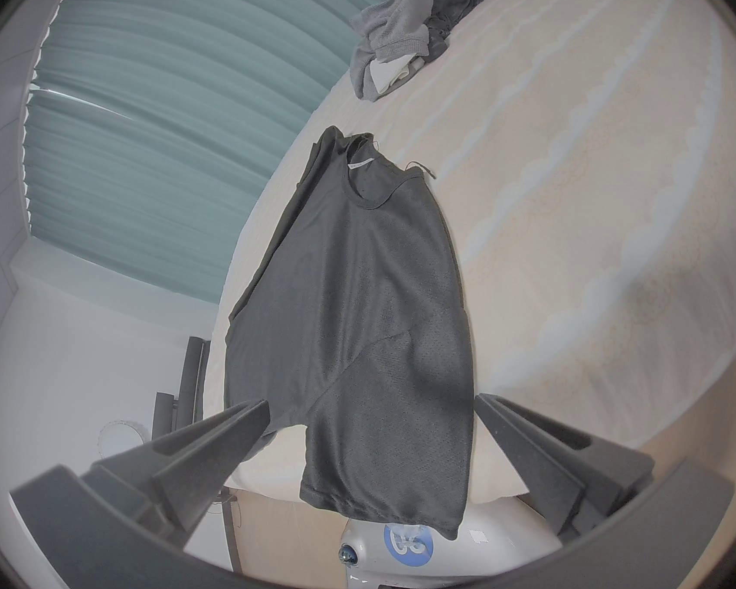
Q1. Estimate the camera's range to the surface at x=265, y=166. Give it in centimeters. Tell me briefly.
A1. Seen from the camera, the surface at x=265, y=166 lies at a depth of 138.8 centimeters.

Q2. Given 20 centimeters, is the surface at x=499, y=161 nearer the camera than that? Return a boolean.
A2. true

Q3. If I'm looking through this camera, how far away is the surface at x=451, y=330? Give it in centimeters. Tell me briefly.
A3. Measured from the camera, the surface at x=451, y=330 is 12.5 centimeters away.

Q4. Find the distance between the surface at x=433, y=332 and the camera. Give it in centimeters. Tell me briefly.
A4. The surface at x=433, y=332 has a depth from the camera of 13.3 centimeters.

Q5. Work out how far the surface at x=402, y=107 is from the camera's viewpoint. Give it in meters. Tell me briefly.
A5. The distance from the camera to the surface at x=402, y=107 is 0.259 meters.

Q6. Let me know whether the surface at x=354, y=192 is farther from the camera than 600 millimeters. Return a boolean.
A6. false

